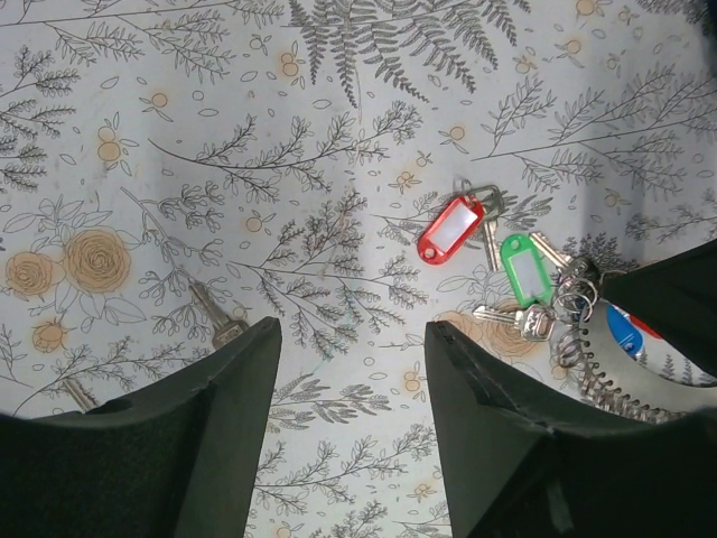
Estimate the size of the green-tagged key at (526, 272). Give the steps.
Real span ≈ 4.6 cm
Edges: (513, 234), (537, 302)
Span in the image = √((537 − 513)² + (302 − 234)²) = 72 px
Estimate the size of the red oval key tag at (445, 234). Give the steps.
Real span ≈ 4.9 cm
Edges: (423, 260), (477, 200)
Span in the image = √((477 − 423)² + (260 − 200)²) = 81 px
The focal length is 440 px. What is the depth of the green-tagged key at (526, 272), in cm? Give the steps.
Distance from the camera = focal length × real span ÷ span in the image = 440 × 4.6 ÷ 72 = 28.1 cm
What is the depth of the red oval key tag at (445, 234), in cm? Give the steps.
Distance from the camera = focal length × real span ÷ span in the image = 440 × 4.9 ÷ 81 = 26.6 cm
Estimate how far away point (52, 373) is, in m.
0.27
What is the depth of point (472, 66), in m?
0.26
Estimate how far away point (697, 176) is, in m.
0.28
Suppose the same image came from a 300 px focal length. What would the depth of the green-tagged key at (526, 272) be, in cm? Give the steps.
Distance from the camera = focal length × real span ÷ span in the image = 300 × 4.6 ÷ 72 = 19.2 cm
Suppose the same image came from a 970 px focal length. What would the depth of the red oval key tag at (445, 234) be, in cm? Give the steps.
Distance from the camera = focal length × real span ÷ span in the image = 970 × 4.9 ÷ 81 = 58.7 cm
